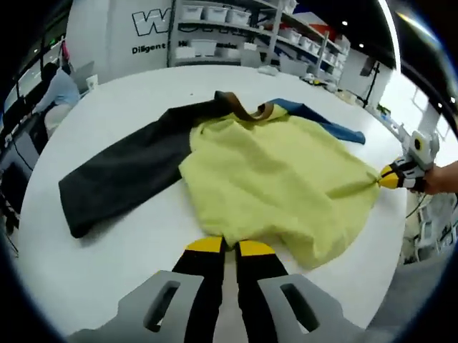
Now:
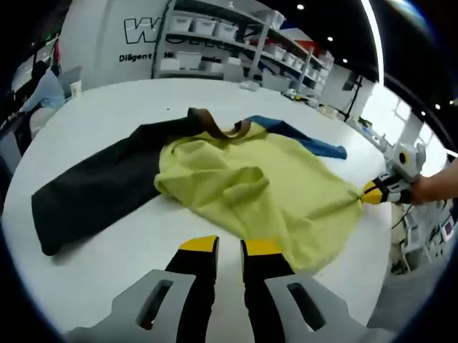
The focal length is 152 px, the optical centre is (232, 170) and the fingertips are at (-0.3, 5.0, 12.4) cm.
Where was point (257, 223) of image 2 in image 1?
[279, 203]
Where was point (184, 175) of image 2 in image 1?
[213, 154]
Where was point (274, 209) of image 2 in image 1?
[296, 189]
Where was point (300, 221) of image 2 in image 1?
[321, 200]
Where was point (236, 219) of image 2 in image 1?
[259, 198]
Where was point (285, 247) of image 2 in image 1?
[304, 230]
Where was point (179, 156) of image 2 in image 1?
[208, 136]
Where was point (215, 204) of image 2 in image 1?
[239, 183]
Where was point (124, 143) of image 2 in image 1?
[153, 126]
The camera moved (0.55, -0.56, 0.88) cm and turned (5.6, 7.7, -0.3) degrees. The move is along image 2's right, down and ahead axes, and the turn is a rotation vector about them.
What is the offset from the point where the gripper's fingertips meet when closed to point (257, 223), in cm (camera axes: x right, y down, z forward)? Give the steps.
Same point in image 1: (279, 203)
Lens distortion: small
With the camera's turn undone = (279, 203) rotated by (-5.6, -7.7, 0.3) degrees = (258, 218)
Parallax in y = 218 − 223 = -5 px, too small to triangulate
Depth by eye ≈ 15.0 cm
Right of the camera ≈ 2.7 cm
Down from the camera ≈ 5.5 cm
From the fingertips = (right, down, depth) − fingertips = (2.7, 5.5, 15.0) − (-0.3, 5.0, 12.4) = (3.0, 0.5, 2.6) cm
Would closing now pinch that exact spot? no
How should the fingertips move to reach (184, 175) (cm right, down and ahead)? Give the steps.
Same point in image 1: (213, 154)
Lens distortion: small
With the camera's turn undone = (213, 154) rotated by (-5.6, -7.7, 0.3) degrees = (192, 169)
Parallax in x = 192 − 184 = 8 px, too small to triangulate
Depth by eye ≈ 15.8 cm
Right of the camera = (x − centre x) × depth ÷ focal length = (184 − 232) × 15.8 ÷ 152 = -5.0 cm
Down from the camera = (y − centre y) × depth ÷ focal length = (175 − 170) × 15.8 ÷ 152 = 0.5 cm
From the fingertips = (right, down, depth) − fingertips = (-5.0, 0.5, 15.8) − (-0.3, 5.0, 12.4) = (-4.7, -4.5, 3.4) cm
Would closing now pinch that exact spot? no
